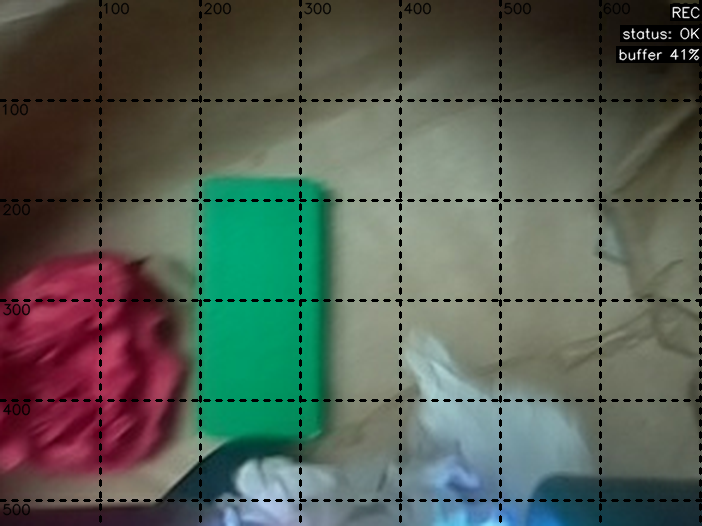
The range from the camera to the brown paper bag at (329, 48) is 18.4 cm.
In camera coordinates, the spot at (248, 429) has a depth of 17.7 cm.
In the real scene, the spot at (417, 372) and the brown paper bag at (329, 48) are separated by 7.8 cm, point to point.
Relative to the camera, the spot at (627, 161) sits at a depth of 18.5 cm.
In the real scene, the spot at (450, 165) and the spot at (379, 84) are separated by 2.6 cm, point to point.
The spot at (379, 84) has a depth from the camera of 18.7 cm.
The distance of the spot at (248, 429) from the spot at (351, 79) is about 8.5 cm.
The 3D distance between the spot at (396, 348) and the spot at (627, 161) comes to 7.0 cm.
